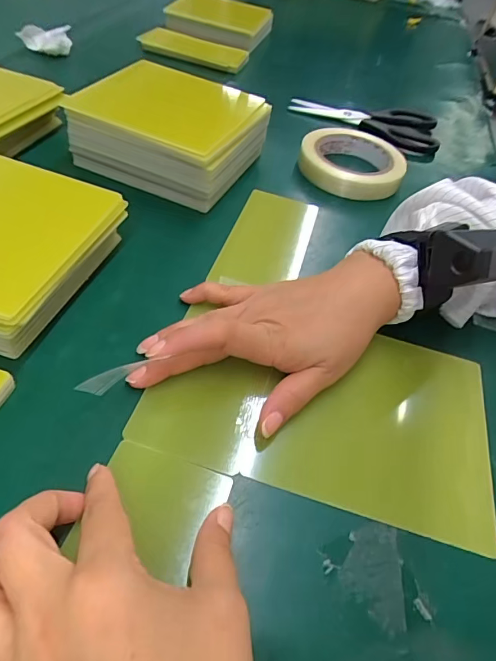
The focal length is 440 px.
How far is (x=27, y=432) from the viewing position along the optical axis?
0.784ft

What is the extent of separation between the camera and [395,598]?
0.687ft

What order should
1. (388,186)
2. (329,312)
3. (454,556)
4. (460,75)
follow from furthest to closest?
(460,75) > (388,186) > (329,312) > (454,556)

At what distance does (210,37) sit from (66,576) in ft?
2.401

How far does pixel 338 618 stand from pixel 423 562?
0.054 m

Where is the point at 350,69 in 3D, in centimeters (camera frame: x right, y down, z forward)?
(16.6, -42.4, 70.8)

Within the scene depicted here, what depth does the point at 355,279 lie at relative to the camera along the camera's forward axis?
28.4cm

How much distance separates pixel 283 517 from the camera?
0.229 m

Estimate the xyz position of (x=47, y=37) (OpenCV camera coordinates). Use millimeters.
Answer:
(-246, -360, 535)

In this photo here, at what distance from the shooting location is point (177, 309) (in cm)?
31.5

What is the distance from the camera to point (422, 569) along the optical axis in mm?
221

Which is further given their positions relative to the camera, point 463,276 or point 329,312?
point 329,312

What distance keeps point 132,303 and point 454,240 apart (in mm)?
210

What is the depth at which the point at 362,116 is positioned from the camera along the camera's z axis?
54.8 cm

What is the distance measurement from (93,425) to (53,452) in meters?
0.024

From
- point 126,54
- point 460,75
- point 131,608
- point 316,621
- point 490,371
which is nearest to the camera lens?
point 131,608

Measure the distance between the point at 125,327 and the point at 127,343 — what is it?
0.014 metres

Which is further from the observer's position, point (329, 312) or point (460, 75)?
point (460, 75)

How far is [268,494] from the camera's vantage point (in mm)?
235

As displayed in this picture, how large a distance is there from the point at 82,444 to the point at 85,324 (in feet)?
0.282

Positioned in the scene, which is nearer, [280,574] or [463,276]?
[280,574]

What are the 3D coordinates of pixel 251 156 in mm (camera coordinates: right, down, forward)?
(3, -175, 439)

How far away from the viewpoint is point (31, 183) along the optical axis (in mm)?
336
